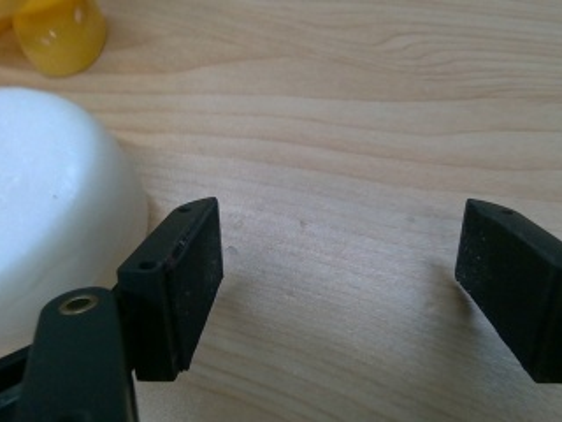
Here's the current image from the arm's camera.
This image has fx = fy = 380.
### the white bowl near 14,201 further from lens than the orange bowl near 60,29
nope

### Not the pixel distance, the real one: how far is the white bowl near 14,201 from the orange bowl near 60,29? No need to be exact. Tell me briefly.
Straight line: 10 cm.

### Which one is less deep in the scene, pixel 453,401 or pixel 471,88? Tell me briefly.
That's pixel 453,401.

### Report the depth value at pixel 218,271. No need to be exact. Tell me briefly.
Maybe 9 cm.

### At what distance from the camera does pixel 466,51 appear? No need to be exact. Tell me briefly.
15 cm from the camera.

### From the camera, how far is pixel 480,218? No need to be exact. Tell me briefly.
8 cm or so.

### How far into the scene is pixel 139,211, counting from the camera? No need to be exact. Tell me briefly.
10 cm.

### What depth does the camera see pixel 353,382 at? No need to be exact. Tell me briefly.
About 10 cm from the camera.

